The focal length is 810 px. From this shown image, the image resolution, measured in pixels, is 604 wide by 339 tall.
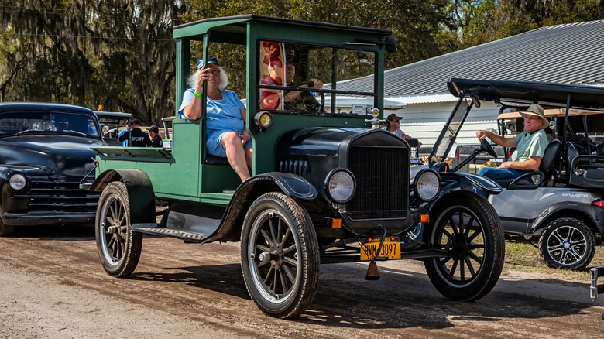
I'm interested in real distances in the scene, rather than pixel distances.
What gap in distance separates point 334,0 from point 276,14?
2.45 m

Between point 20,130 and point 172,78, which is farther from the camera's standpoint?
point 172,78

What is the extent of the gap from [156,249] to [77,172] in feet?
5.86

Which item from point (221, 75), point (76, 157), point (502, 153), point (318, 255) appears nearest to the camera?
point (318, 255)

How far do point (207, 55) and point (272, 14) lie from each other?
2681 centimetres

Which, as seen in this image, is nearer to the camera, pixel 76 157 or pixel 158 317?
pixel 158 317

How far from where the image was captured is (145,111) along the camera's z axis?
1476 inches

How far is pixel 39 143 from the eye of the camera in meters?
11.5

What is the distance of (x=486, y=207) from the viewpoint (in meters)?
6.74

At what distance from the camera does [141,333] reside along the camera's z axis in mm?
5434

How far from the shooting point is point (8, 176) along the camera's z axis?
10.6 meters

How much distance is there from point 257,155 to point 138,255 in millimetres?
1843

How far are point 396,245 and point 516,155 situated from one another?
166 inches

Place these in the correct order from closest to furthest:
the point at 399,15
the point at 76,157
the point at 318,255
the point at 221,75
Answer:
the point at 318,255
the point at 221,75
the point at 76,157
the point at 399,15

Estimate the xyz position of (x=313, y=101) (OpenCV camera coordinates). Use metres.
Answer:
(0.10, -0.59, 7.11)

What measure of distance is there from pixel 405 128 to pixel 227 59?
218 inches

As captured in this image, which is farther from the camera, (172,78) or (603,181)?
(172,78)

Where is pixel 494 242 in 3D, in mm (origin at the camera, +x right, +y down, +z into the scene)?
(1560, 593, 6594)

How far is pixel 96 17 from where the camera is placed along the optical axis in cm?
3725

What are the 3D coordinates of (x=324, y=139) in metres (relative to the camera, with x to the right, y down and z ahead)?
(0.17, -0.23, 6.41)

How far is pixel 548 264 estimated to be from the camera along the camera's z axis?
29.4 ft

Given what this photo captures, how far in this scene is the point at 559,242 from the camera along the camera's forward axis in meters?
8.90

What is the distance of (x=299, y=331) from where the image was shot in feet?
18.1
